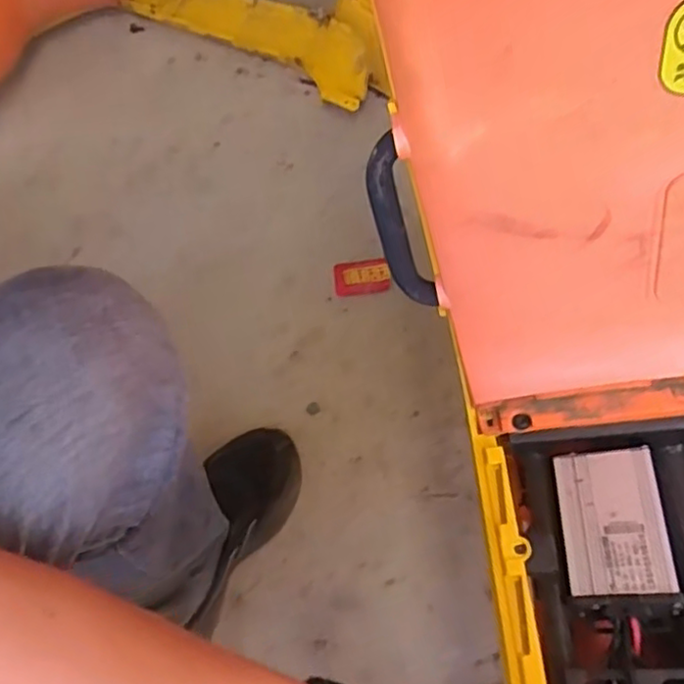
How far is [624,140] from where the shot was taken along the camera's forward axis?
13.33 inches

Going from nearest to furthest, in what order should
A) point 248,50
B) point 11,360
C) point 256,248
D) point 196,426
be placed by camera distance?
point 11,360 → point 196,426 → point 256,248 → point 248,50

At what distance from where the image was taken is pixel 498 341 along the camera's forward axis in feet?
1.557

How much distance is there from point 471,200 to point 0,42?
3.214 feet

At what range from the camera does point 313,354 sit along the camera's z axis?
0.792m

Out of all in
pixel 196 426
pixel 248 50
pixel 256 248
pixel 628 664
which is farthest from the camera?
pixel 248 50

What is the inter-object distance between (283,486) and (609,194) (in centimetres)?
44.3

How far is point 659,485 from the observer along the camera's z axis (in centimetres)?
47.0

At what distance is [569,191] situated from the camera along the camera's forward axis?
0.369m

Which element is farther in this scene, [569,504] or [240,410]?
[240,410]

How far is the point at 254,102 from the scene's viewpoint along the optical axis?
0.967m

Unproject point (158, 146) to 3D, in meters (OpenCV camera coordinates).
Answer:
(-0.265, -0.282, 0.951)

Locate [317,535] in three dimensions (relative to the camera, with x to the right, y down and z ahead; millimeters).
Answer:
(-26, 207, 704)

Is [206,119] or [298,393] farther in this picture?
[206,119]

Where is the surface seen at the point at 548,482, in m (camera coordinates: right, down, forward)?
(0.155, 0.106, 0.497)

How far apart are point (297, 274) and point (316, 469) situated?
25.1 centimetres

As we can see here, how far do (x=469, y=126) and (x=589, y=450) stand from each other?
26.1cm

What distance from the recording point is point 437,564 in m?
0.689

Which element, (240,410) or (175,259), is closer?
(240,410)

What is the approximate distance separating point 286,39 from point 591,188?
783 millimetres

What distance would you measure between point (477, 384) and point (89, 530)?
0.303m

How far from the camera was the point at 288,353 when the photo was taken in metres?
0.799

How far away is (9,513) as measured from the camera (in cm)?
25.2
